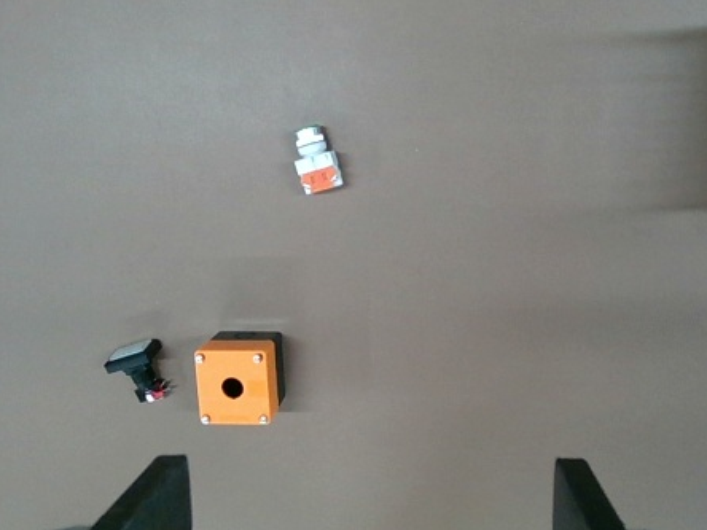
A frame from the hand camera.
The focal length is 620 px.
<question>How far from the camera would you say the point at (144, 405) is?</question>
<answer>0.711 m</answer>
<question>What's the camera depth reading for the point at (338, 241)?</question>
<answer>0.642 m</answer>
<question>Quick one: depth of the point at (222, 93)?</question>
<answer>0.627 m</answer>
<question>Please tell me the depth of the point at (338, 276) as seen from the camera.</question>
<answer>0.650 m</answer>
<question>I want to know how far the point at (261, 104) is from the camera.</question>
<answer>0.624 m</answer>
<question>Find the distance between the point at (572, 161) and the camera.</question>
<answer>0.593 m</answer>
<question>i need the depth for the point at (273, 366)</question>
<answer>0.632 m</answer>
